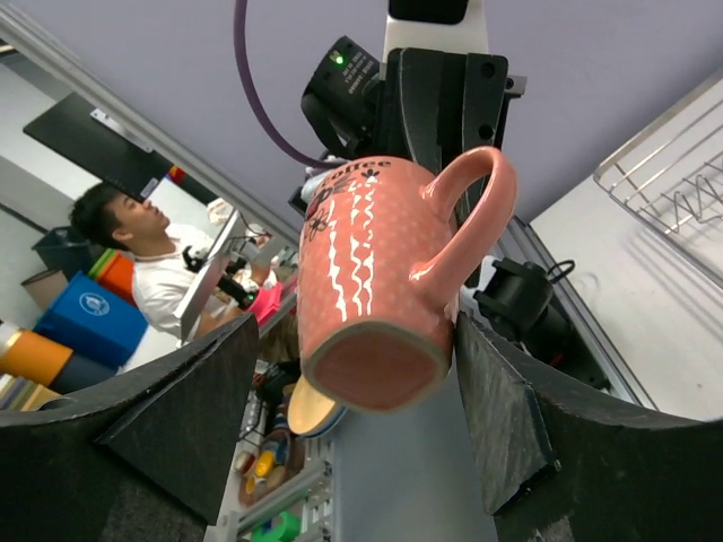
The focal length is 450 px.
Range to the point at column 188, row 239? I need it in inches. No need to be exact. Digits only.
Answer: 59
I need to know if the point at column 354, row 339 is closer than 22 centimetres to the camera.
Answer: Yes
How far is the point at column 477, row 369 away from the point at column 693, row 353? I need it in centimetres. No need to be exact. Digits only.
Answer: 48
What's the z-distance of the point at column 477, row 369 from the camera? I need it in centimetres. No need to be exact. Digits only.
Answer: 12
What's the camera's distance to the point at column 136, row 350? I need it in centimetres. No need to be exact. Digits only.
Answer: 253
